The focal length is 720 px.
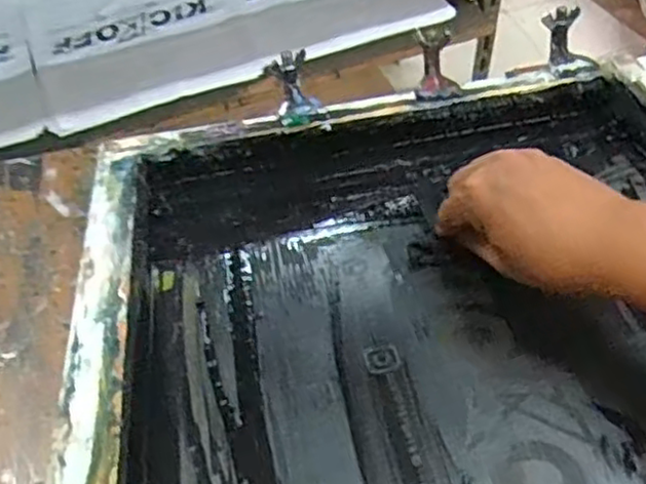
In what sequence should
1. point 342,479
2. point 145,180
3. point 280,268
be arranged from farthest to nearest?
point 145,180 > point 280,268 > point 342,479

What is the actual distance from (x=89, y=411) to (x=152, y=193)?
22.3 centimetres

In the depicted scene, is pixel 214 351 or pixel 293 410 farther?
pixel 214 351

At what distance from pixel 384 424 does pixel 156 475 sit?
0.405 feet

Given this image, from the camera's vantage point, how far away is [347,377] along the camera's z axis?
0.418m

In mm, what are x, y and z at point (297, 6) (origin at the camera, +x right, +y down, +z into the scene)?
(-48, -445, 1357)

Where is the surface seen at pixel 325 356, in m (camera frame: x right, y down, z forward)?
(0.001, 0.069, 0.433)

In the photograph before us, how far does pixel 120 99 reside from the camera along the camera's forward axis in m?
1.237

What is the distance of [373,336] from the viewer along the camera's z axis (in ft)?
1.455

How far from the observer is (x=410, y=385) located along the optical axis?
0.409 m

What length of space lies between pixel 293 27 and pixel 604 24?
113.5cm

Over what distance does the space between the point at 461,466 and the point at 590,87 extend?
1.190 ft

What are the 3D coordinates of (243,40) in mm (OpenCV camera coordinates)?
(-142, -363, 1296)

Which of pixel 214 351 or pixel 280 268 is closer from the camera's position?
pixel 214 351

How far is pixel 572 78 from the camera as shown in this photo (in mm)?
590

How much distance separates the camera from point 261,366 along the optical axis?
0.431 m

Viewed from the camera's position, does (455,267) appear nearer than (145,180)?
Yes

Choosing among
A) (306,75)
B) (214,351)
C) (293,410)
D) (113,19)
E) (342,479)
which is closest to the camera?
(342,479)

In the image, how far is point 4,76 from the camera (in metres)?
1.321

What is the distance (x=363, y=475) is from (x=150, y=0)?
128.9cm

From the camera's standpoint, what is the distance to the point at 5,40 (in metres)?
1.378

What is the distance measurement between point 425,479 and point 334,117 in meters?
0.321

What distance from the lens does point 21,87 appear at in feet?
4.335
